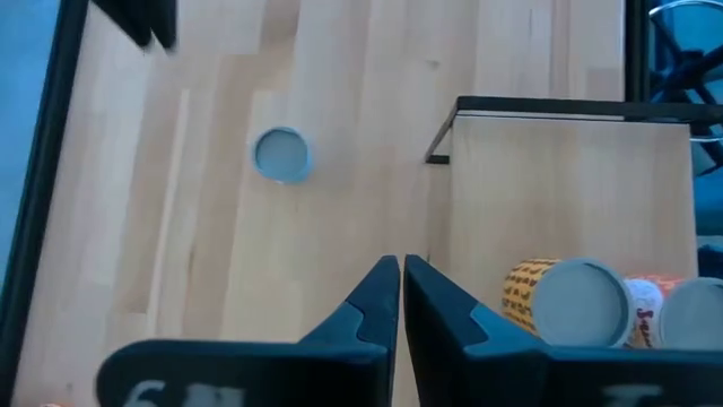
For the can @ (566, 295), what's the left/right correction for the gripper, in millimetres?
Answer:
right by 121 millimetres
Would the gripper still be short of the can @ (566, 295) after advancing 50 millimetres in the direction it points? (Y/N)
Answer:
Y
How big a vertical shift, in the end effector's frame, aims the gripper at the can @ (566, 295), in millimetres?
Answer:
down by 80 millimetres
